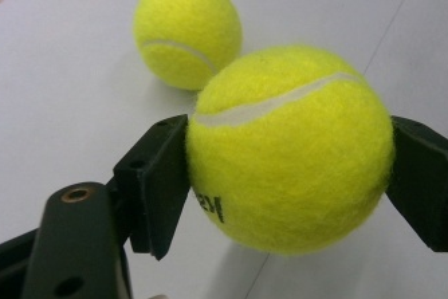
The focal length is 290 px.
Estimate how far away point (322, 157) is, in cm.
8.0
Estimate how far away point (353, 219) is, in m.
0.091
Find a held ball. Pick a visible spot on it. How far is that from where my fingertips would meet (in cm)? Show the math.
Where the fingertips would meet: at (279, 148), depth ≈ 10.8 cm
Held ball: at (187, 40), depth ≈ 15.8 cm
Ahead = object depth - fingertip depth = 15.8 - 10.8 = 5.0 cm
Right of the fingertips ≈ -4.8 cm
Down from the fingertips ≈ -6.1 cm
Distance = √(ahead² + right² + down²) = √(5.0² + (-4.8)² + (-6.1)²) = 9.2 cm
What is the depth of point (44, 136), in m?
0.187
